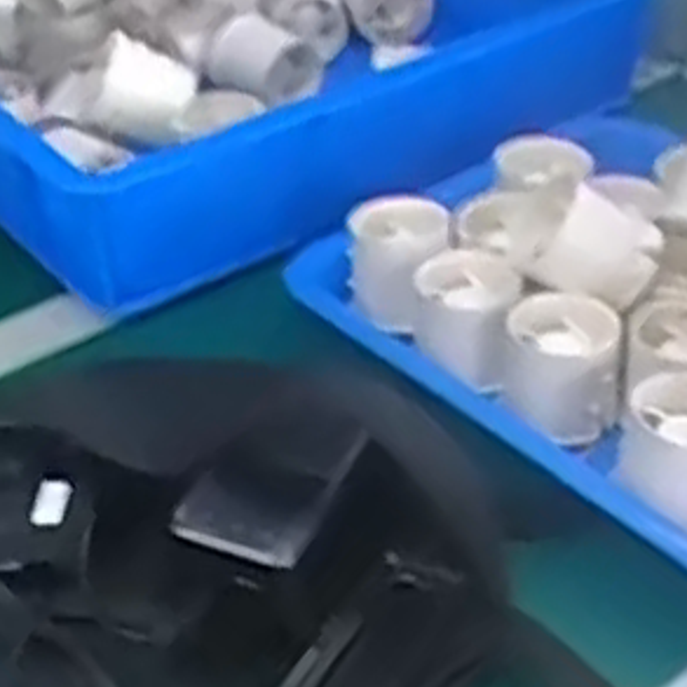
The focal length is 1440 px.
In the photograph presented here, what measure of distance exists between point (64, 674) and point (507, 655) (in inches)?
6.70

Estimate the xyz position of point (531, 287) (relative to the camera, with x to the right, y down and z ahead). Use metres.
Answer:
(0.091, -0.027, 0.714)

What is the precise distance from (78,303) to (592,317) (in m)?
0.277

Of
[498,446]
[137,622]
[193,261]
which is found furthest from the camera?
[193,261]

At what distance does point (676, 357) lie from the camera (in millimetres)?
676

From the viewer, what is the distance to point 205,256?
79.1cm

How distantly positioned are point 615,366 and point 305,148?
231 millimetres

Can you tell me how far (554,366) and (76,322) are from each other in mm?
271

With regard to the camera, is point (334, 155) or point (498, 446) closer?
point (498, 446)

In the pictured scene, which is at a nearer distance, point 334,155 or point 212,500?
point 212,500

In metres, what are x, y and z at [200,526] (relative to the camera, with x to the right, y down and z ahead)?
(-0.056, 0.072, 0.562)

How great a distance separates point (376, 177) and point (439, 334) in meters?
0.165

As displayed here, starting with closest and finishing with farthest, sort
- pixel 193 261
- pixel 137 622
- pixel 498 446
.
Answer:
pixel 137 622, pixel 498 446, pixel 193 261

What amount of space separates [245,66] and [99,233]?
0.841 feet

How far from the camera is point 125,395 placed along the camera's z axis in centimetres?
71.9

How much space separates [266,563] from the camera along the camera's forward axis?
0.555m

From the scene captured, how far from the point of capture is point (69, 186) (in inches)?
29.18

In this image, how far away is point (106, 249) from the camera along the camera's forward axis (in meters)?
0.755

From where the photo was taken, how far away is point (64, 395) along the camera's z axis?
0.720 metres

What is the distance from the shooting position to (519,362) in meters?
0.675

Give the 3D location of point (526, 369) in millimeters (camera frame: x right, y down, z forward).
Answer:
(84, 12, 674)

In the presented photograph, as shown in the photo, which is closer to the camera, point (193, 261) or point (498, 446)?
point (498, 446)

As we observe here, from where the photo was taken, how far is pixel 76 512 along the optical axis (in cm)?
59.8
